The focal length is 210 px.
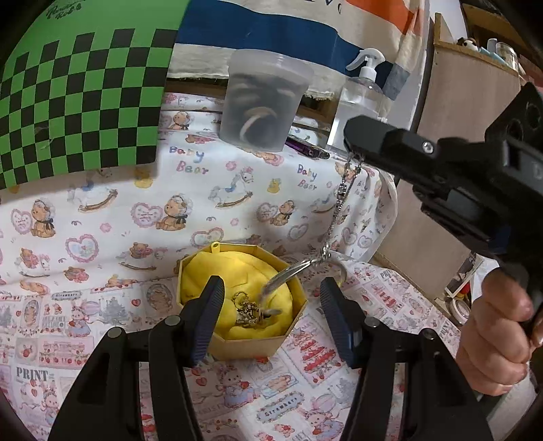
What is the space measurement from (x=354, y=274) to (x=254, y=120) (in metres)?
0.27

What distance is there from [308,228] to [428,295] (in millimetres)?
287

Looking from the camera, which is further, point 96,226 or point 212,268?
point 212,268

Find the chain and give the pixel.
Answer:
[341, 200]

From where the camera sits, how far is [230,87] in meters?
0.18

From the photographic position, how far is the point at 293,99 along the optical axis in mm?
185

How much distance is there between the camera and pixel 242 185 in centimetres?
19.9

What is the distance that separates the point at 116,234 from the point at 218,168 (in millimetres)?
110

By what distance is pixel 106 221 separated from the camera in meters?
0.14

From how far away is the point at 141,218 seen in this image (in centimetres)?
15.5

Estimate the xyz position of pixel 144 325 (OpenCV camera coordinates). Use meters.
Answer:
(-0.119, 0.093, 0.154)

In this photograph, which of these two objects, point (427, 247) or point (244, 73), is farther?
point (427, 247)

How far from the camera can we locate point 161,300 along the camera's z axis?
0.18 metres

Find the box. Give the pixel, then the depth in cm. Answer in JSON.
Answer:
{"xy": [251, 345], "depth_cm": 14.2}

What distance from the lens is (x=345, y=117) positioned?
0.940ft

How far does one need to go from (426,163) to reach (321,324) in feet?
0.64

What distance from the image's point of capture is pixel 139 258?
17.4 centimetres

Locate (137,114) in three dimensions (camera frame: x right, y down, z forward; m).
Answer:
(-0.081, -0.069, 0.095)

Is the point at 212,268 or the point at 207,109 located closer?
the point at 212,268
